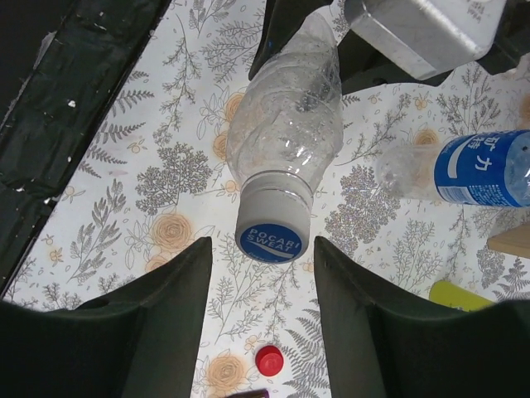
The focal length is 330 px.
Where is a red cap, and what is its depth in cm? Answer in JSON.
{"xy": [269, 358], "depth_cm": 36.8}
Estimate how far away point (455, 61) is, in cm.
10.0
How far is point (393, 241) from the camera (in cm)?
40.9
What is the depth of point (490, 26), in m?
0.09
